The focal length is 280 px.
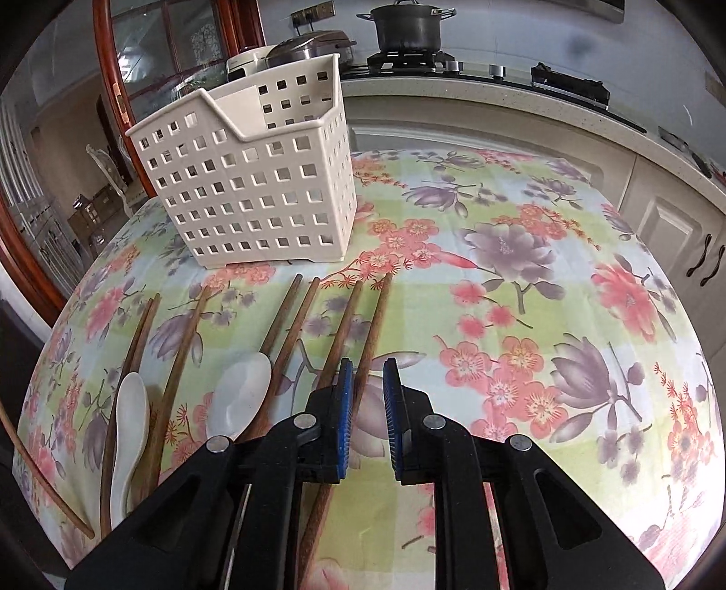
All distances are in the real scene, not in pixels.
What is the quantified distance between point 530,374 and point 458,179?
0.239 metres

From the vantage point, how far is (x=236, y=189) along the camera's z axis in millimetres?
165

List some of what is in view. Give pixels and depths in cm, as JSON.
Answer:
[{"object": "floral cloth", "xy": [522, 281], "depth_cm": 18.0}, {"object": "basket", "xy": [254, 181], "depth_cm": 16.1}]

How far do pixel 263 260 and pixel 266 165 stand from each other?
8.5cm

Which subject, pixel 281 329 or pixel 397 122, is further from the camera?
pixel 397 122

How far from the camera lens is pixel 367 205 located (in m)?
0.264

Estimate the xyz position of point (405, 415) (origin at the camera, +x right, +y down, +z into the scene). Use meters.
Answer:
(0.013, 0.037, 0.084)

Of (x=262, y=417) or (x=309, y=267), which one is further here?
(x=309, y=267)

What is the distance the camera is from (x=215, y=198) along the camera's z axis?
170mm

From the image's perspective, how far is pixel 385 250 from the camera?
21.6 cm

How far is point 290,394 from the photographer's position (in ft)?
0.481

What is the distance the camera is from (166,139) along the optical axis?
0.130 m

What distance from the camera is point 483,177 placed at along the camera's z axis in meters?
0.291

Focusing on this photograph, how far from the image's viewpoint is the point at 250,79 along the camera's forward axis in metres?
0.161

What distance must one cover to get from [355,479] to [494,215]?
242 mm

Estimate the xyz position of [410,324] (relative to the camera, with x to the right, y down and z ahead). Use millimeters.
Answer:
(28, 15, 169)

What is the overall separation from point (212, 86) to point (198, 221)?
152.6 centimetres

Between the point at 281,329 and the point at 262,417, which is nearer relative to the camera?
the point at 262,417
